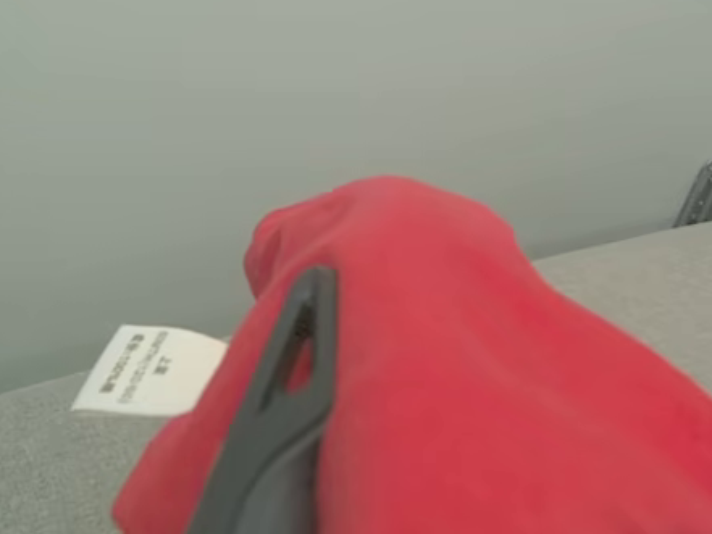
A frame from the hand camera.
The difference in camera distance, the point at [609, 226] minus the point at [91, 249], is 48 centimeters.
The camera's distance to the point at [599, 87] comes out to 91 centimeters.
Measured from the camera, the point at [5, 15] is 50 centimeters away.
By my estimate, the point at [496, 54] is 78 centimeters from the camera.
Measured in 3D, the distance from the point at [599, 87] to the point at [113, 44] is 58 centimeters.
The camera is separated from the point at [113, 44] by 55 centimeters.
